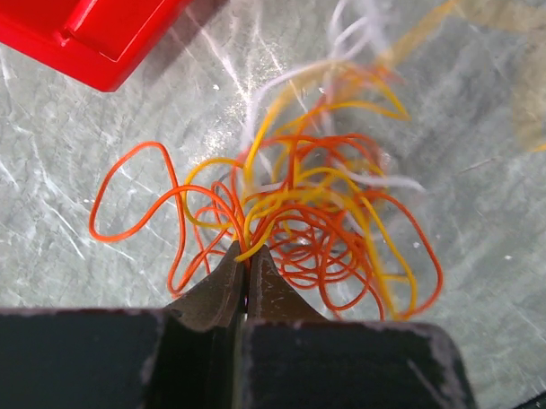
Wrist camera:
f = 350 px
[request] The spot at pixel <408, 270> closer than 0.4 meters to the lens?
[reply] yes
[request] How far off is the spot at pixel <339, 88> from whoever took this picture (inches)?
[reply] About 6.3 inches from the camera.
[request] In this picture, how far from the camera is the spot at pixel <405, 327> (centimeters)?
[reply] The camera is 3.4 centimeters from the spot at pixel <405, 327>.
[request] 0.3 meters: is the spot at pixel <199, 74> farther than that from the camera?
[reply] no
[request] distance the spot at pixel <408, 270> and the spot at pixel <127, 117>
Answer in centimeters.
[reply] Just about 16.6 centimeters.
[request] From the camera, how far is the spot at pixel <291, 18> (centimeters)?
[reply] It's 15.3 centimeters away.
